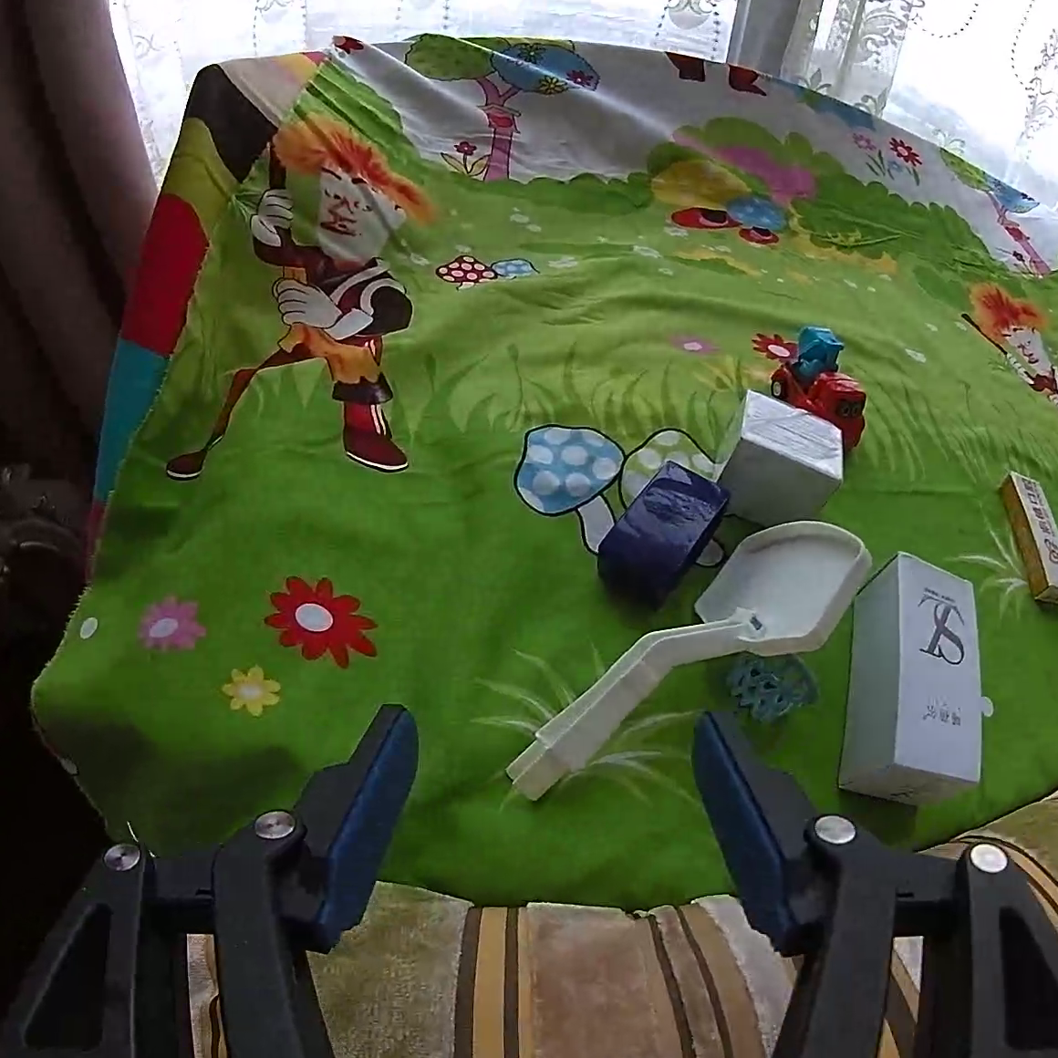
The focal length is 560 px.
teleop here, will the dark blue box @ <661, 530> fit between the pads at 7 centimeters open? Yep
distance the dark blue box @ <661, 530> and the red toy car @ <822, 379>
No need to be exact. distance from the dark blue box @ <661, 530> to the red toy car @ <822, 379> is roughly 13 centimeters
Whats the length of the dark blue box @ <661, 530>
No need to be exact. At full length, the dark blue box @ <661, 530> measures close to 5 centimeters.
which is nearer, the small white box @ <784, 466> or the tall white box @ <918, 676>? Comparing how far the small white box @ <784, 466> and the tall white box @ <918, 676> are from the camera, the nearer is the tall white box.
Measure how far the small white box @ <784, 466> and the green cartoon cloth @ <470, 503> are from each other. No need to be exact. Taking depth into account, the small white box @ <784, 466> and the green cartoon cloth @ <470, 503> are 12 centimeters apart.
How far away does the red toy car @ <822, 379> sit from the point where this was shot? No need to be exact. The scene depth at the red toy car @ <822, 379> is 24 centimeters.
